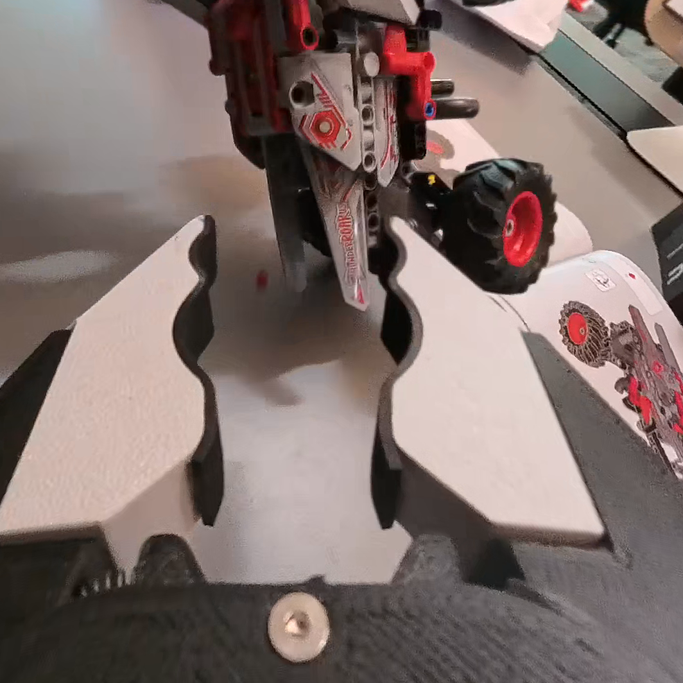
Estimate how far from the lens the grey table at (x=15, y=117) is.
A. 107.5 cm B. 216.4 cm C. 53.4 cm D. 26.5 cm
D
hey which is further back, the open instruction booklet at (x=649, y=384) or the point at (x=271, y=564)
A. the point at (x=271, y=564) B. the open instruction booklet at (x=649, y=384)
B
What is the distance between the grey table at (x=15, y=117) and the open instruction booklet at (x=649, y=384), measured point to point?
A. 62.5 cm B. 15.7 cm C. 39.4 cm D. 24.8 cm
C
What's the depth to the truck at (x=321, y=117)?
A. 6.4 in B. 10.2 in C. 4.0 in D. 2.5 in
A
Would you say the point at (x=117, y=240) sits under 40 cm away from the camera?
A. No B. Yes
B
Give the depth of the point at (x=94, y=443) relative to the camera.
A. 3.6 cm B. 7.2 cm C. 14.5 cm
B
